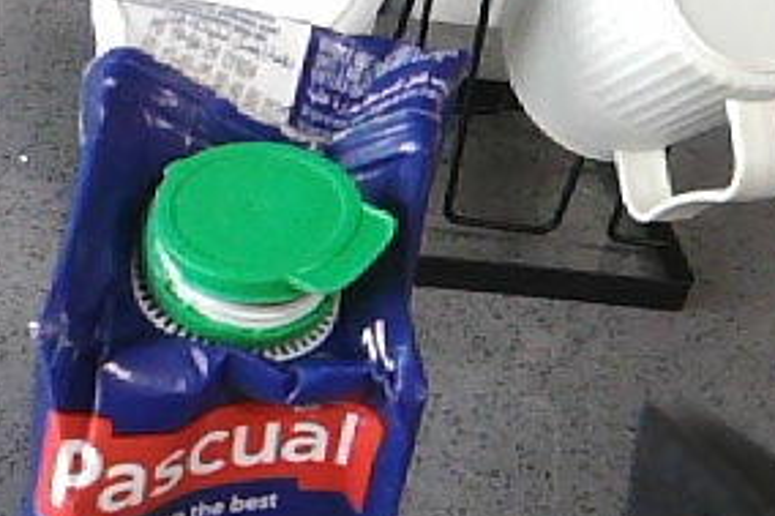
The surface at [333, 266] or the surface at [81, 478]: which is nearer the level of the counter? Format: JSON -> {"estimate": "surface at [81, 478]"}
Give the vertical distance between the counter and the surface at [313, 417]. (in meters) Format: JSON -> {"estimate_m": 0.168}
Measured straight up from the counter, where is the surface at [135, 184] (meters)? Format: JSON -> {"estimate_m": 0.190}
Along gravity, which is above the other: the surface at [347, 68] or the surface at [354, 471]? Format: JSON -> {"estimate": "surface at [347, 68]"}
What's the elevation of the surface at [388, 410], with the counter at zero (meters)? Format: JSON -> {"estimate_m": 0.173}
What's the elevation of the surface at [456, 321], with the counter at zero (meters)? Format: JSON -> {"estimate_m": 0.000}
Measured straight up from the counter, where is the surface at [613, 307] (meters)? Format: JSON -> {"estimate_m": 0.000}
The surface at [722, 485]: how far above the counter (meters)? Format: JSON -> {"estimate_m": 0.242}
